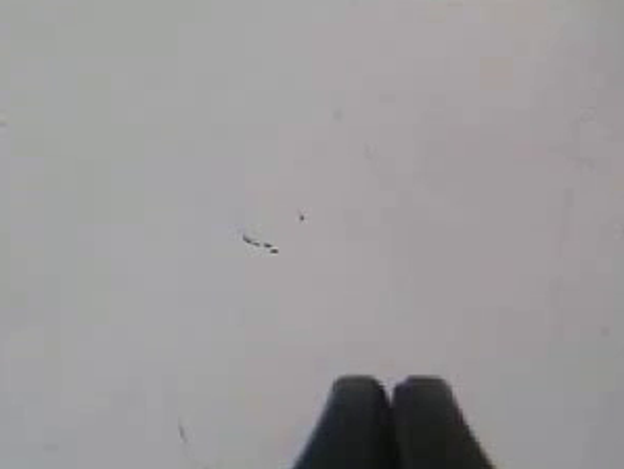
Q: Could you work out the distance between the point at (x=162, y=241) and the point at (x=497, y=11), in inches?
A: Roughly 7in.
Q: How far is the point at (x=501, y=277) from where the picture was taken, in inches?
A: About 12in from the camera.
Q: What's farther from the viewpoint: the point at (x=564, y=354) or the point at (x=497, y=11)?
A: That's the point at (x=497, y=11).
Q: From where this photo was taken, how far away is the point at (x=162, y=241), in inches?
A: 14in from the camera.
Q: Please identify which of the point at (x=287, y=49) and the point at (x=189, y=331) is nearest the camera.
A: the point at (x=189, y=331)
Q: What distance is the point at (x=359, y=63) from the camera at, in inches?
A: That's 16in.
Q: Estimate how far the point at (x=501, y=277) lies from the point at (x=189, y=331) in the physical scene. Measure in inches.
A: 4in
